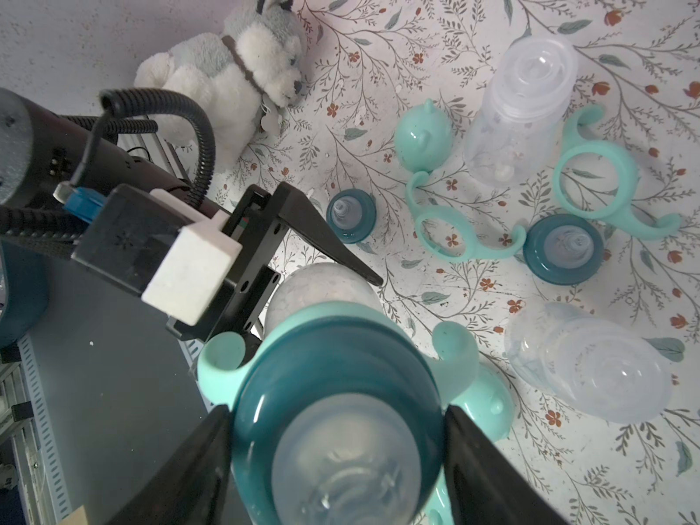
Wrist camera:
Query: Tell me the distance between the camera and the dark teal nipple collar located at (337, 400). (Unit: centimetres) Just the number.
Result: 7.6
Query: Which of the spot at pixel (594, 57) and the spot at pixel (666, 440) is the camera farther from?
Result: spot at pixel (594, 57)
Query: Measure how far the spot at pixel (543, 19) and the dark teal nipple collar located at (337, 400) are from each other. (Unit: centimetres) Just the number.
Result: 45.8
